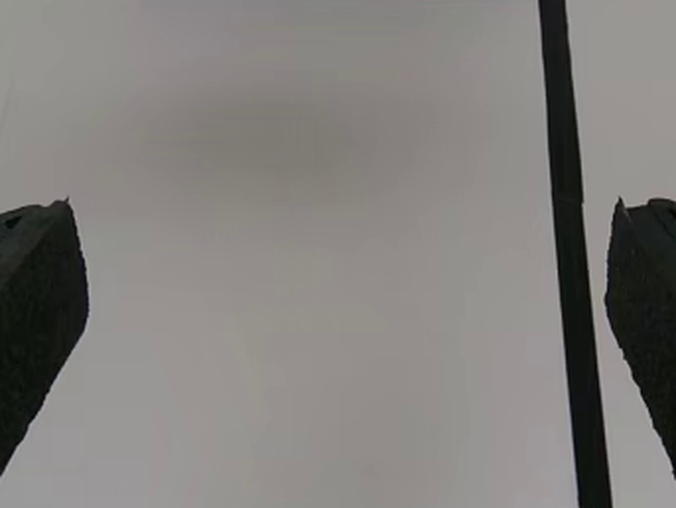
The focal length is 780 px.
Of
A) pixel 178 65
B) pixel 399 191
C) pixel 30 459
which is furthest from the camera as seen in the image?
pixel 178 65

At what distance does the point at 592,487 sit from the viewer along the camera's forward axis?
0.41 m

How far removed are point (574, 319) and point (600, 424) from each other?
0.06 meters

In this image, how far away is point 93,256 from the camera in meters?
0.47

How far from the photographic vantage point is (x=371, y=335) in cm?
44.7

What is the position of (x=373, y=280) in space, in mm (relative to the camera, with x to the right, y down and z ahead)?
(21, 15, 457)

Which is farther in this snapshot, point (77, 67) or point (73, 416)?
point (77, 67)

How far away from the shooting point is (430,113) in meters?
0.49

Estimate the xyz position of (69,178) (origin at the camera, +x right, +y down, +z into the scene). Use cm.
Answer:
(-16.4, -4.8, 48.8)

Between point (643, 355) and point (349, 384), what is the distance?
0.34 meters

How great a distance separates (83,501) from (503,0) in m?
0.40

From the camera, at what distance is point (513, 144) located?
1.575 ft

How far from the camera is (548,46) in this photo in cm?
50.3

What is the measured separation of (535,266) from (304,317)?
0.14 meters

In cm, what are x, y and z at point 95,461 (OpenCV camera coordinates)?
(-12.7, 10.9, 43.3)

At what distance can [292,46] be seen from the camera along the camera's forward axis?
512mm

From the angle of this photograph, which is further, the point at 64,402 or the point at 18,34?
the point at 18,34

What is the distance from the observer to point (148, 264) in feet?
1.53

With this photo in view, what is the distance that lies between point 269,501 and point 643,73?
0.35 metres

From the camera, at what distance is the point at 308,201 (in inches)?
18.68

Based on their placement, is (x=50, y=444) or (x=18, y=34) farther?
(x=18, y=34)

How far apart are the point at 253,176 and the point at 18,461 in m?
0.20

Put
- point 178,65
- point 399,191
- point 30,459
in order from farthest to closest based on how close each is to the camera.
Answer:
point 178,65
point 399,191
point 30,459
